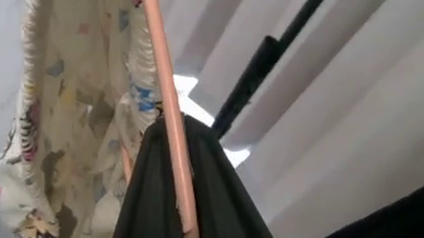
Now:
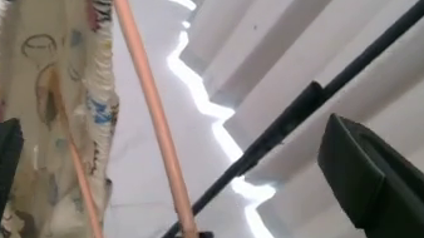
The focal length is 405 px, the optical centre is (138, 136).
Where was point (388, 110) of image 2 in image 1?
[341, 55]
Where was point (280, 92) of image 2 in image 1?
[239, 53]
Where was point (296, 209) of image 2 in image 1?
[272, 165]
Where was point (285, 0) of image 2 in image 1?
out of view
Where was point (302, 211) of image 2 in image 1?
[278, 165]
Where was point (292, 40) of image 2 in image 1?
[242, 1]
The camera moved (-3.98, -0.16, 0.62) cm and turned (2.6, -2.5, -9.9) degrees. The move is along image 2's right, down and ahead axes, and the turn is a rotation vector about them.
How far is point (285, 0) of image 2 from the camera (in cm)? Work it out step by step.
Same point in image 1: out of view, so can't triangulate
Depth ≈ 130.7 cm
